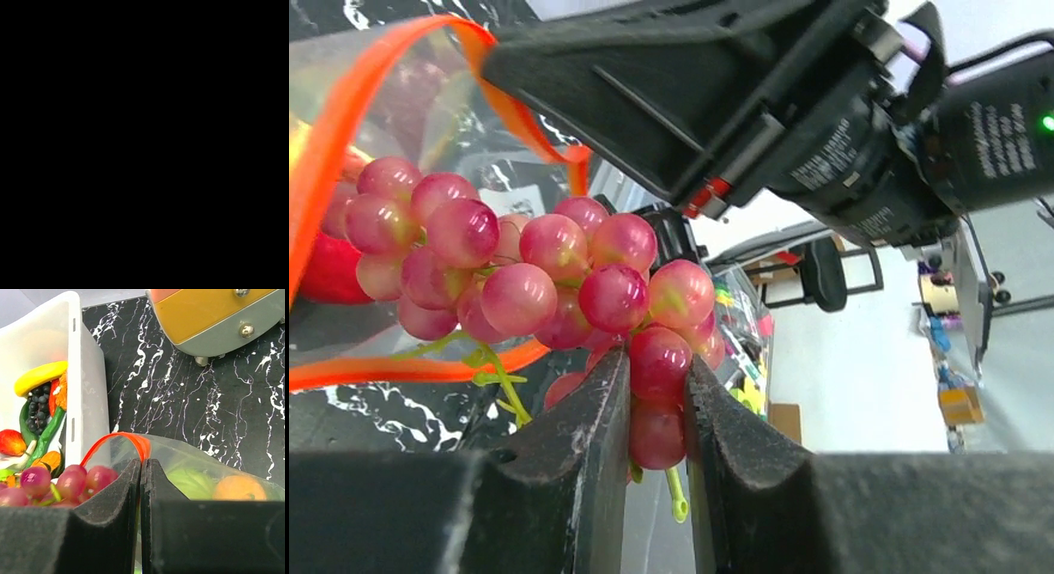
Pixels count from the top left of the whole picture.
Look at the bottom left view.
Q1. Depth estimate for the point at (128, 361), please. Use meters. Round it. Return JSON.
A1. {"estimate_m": 0.57}

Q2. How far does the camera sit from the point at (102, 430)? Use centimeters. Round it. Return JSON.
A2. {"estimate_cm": 46}

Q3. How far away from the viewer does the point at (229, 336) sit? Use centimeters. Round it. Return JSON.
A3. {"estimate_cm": 41}

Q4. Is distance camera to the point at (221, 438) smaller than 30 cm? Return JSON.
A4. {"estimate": false}

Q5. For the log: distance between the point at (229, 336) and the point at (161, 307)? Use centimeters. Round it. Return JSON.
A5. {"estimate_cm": 13}

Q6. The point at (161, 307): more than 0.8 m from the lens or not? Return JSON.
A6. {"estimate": false}

